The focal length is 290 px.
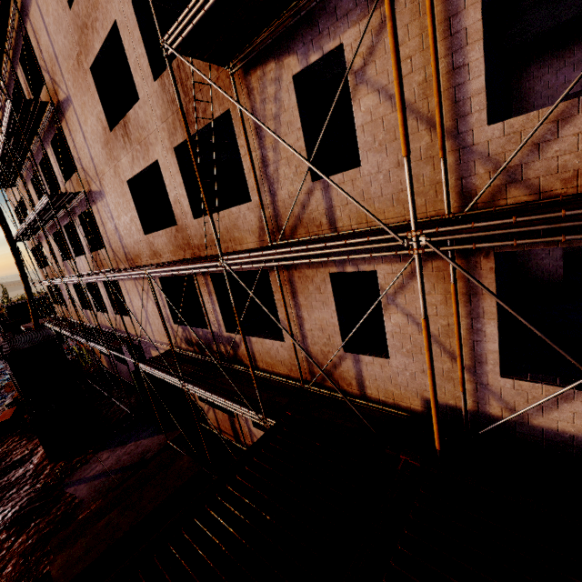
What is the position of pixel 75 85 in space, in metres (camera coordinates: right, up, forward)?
(-8.75, 8.38, 11.84)

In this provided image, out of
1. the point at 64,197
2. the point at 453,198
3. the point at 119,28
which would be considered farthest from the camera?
the point at 64,197

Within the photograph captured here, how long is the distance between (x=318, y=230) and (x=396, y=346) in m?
3.01

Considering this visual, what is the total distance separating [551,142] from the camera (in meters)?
3.73

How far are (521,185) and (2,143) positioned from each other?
23307 millimetres

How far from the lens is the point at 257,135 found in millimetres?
6723

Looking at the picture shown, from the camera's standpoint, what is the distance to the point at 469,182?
14.5 feet

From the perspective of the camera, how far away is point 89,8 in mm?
9492

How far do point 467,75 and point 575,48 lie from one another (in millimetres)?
8267

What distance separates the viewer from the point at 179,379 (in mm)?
10266

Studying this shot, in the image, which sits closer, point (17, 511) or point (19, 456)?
point (17, 511)

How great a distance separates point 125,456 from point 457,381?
14547 millimetres

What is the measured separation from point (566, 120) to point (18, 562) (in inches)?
698

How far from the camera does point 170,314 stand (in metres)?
13.0

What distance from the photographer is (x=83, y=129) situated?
12750 millimetres

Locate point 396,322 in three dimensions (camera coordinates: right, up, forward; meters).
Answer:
(2.16, -0.64, 5.94)

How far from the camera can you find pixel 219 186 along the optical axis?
15328 millimetres

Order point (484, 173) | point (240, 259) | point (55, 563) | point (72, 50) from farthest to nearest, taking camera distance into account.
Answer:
point (72, 50)
point (55, 563)
point (240, 259)
point (484, 173)

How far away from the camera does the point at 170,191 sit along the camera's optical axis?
387 inches

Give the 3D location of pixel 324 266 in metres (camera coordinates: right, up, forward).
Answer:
(0.76, 0.55, 6.68)

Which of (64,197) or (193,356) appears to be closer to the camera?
(193,356)

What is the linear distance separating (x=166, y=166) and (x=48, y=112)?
33.0ft

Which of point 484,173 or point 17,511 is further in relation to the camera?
point 17,511
